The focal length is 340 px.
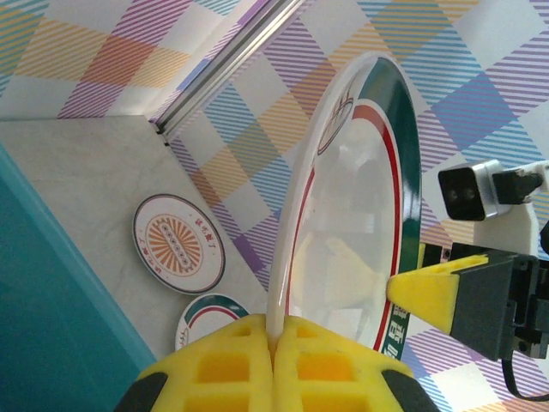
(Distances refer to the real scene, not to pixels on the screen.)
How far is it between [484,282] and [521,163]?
17.38 inches

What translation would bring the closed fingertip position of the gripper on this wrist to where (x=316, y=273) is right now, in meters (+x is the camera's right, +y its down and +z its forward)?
(0.021, -0.005, 0.061)

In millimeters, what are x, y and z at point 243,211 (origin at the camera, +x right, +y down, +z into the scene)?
(-58, 10, 737)

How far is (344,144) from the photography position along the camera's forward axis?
0.155 metres

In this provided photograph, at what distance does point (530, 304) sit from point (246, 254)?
0.598m

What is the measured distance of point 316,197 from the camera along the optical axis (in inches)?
5.69

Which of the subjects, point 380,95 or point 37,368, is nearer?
point 380,95

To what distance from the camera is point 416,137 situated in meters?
0.199

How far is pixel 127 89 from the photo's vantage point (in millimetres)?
559

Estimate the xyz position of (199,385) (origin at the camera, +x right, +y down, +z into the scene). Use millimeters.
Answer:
(-12, 31, 59)

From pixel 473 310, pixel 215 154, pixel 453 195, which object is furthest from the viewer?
pixel 215 154

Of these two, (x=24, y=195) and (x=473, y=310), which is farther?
(x=24, y=195)

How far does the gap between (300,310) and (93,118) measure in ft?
1.842

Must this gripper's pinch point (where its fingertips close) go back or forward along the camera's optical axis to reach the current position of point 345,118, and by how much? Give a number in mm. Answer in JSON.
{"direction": "forward", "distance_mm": 49}

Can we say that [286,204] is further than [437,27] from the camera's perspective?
No

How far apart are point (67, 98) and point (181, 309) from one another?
35.1 centimetres

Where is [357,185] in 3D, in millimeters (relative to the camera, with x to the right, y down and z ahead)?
(45, -11, 174)

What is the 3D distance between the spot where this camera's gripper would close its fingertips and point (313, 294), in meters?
0.063

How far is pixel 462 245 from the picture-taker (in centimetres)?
25.6

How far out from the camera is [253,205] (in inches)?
28.47

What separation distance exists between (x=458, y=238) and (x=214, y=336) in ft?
2.001

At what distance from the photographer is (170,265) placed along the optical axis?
1.708ft

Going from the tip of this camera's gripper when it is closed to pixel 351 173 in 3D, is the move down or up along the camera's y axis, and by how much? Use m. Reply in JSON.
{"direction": "up", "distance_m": 0.052}

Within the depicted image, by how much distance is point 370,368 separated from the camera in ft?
0.205

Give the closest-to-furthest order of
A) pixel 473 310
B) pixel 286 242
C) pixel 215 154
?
1. pixel 286 242
2. pixel 473 310
3. pixel 215 154

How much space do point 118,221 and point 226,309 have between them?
8.60 inches

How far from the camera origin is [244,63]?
0.652 m
